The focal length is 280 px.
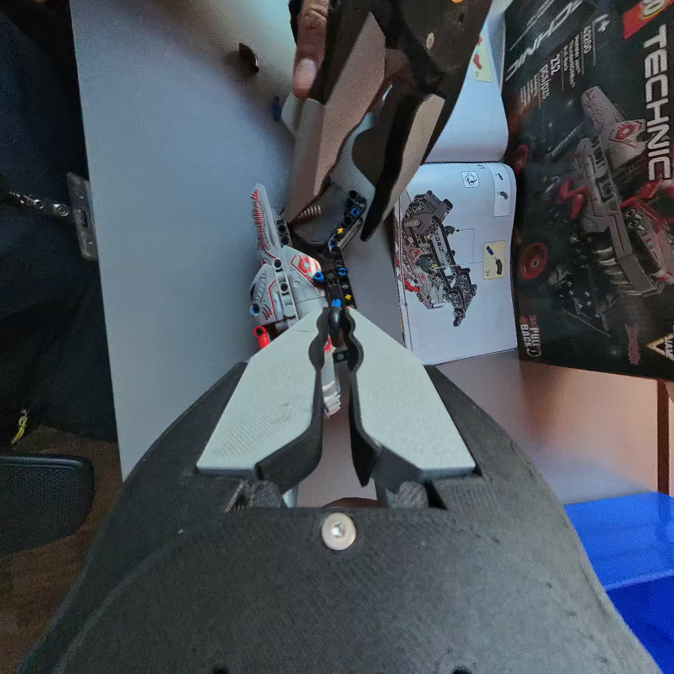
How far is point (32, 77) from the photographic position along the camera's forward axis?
0.687 feet

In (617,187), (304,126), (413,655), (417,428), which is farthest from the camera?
(617,187)

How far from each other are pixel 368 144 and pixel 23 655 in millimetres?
1496

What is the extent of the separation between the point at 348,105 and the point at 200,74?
0.159 metres

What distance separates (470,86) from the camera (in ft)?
0.863

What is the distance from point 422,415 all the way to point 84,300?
1.087 ft

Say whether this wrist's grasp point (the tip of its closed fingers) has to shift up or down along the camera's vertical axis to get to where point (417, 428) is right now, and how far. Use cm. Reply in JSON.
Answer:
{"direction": "down", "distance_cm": 3.8}

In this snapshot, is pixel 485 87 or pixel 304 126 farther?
pixel 485 87

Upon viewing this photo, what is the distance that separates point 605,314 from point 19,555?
137.8 cm

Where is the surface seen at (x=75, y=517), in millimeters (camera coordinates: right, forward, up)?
(-229, 248, -158)

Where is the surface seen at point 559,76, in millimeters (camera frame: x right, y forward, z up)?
(180, 229, 211)

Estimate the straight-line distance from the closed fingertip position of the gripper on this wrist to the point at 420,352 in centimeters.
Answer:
15.0

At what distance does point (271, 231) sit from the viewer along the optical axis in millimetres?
183

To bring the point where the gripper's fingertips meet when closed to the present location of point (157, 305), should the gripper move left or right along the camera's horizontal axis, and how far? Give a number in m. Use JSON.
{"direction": "left", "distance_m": 0.141}

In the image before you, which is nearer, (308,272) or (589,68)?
(308,272)

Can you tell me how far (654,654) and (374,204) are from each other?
1.998 ft

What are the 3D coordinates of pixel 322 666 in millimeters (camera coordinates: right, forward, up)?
(-2, 37, -43)

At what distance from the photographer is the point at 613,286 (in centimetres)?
21.0

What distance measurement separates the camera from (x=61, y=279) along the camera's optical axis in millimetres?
247

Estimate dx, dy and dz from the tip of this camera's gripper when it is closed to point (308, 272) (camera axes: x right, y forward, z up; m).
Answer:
(-0.018, 0.029, 0.027)

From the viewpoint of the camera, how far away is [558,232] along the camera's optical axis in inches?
9.56

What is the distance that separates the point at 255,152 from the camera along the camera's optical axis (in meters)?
0.235

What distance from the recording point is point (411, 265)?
0.879 ft

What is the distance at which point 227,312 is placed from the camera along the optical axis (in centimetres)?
23.4

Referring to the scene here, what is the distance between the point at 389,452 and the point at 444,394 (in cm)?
2.8

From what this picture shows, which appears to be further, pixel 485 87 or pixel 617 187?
pixel 485 87

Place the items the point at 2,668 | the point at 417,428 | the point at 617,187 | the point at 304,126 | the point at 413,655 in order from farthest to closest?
the point at 2,668 > the point at 617,187 > the point at 304,126 > the point at 417,428 > the point at 413,655
